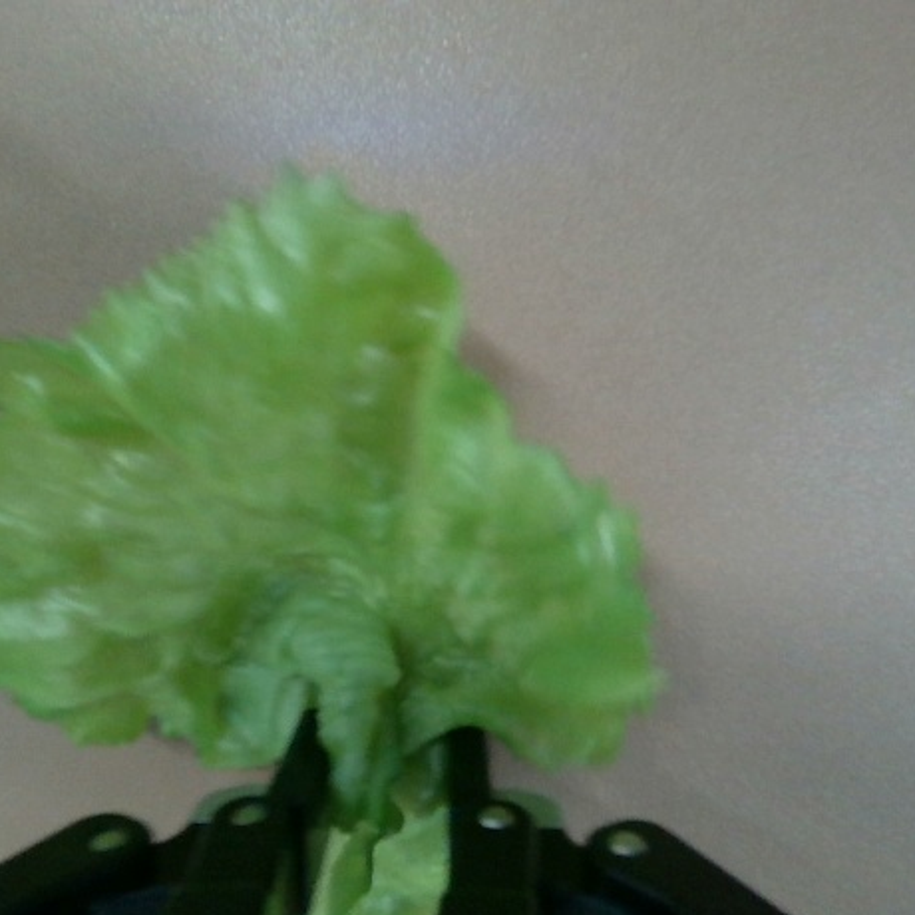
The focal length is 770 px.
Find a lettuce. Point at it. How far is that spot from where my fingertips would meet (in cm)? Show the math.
Where the fingertips would meet: pixel (395, 760), depth: about 16.4 cm
Lettuce: pixel (245, 506), depth: about 13.2 cm
Forward = object depth - fingertip depth = 13.2 - 16.4 = -3.2 cm
Right of the fingertips: about -2.4 cm
Down from the fingertips: about -5.5 cm
Straight-line distance = sqrt(forward^2 + right^2 + down^2) = sqrt((-3.2)^2 + (-2.4)^2 + (-5.5)^2) = 6.8 cm
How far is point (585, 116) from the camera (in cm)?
14.0
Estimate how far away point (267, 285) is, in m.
0.13
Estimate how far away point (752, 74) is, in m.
0.14
